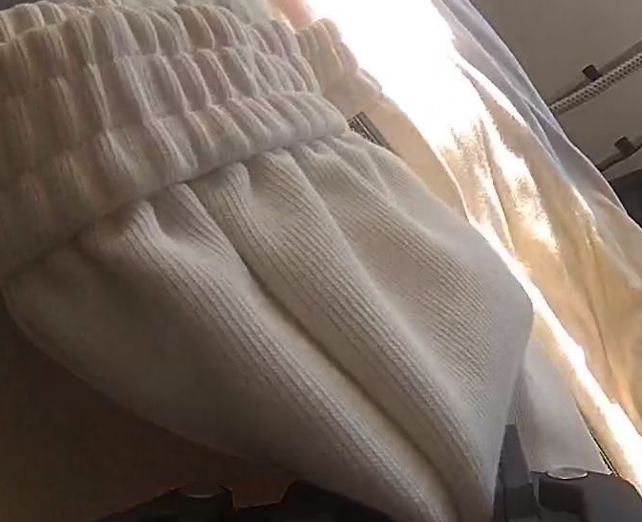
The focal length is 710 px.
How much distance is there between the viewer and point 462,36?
1.580 ft

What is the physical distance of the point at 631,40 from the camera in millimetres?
1459

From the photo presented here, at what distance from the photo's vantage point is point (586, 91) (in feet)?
4.02

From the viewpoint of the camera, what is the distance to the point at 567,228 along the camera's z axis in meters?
0.45

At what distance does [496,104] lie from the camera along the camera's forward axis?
448 millimetres

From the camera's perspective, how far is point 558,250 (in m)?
0.44

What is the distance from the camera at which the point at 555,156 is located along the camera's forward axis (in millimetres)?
487

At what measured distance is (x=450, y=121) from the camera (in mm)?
400

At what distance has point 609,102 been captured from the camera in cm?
151.8
